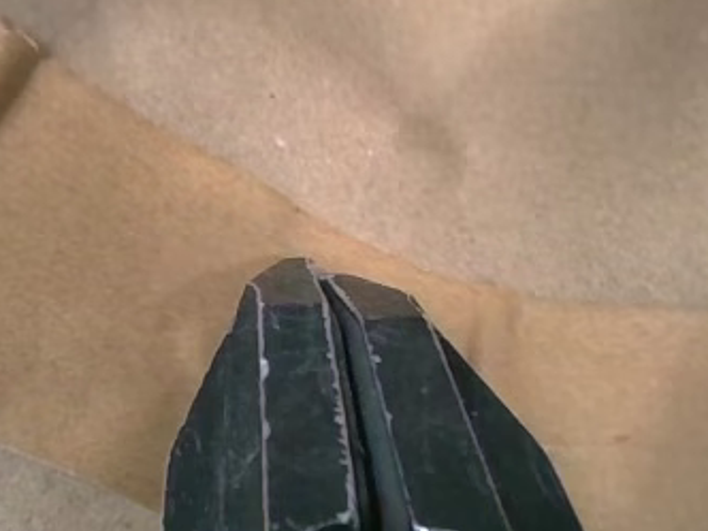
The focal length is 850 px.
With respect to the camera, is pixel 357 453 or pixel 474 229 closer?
pixel 357 453

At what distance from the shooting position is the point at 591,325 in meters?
0.117

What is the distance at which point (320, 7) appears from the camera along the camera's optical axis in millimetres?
124

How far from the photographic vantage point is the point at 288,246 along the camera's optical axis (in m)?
0.114

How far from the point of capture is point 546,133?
0.126m

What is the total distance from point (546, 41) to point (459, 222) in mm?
34

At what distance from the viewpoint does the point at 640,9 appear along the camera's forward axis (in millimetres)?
139

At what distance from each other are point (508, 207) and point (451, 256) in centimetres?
1.1

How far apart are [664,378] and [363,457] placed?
0.199ft

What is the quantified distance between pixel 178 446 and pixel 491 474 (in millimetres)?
26

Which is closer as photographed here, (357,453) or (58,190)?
(357,453)

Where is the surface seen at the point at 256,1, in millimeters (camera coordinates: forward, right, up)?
(122, -14, 39)

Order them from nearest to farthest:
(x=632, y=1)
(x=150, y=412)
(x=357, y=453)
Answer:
(x=357, y=453)
(x=150, y=412)
(x=632, y=1)

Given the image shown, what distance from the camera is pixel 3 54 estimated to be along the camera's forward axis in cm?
10.8

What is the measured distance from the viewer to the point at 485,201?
12.2 centimetres

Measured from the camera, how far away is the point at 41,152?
0.347 ft

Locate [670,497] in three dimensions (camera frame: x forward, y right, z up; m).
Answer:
(0.108, 0.038, -0.028)

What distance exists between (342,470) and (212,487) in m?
0.010

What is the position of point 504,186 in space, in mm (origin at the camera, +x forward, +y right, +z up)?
(123, 21, 11)

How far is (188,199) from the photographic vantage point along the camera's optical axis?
0.365 ft

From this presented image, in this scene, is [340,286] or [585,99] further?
[585,99]

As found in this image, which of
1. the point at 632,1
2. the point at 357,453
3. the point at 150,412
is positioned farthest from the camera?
the point at 632,1
